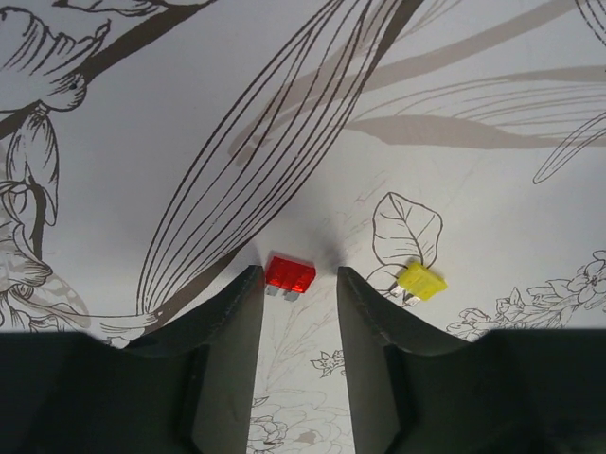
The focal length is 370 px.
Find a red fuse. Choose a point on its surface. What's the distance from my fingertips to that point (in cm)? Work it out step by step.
Where the fingertips would meet: at (287, 273), depth: about 15.0 cm
Red fuse: at (291, 276), depth: about 15.2 cm
Forward = object depth - fingertip depth = 15.2 - 15.0 = 0.2 cm
Right of the fingertips: about 0.1 cm
Down from the fingertips: about 0.2 cm
Distance = sqrt(forward^2 + right^2 + down^2) = sqrt(0.2^2 + 0.1^2 + 0.2^2) = 0.3 cm
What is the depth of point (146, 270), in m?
0.148
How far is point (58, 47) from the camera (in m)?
0.108
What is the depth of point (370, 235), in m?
0.147
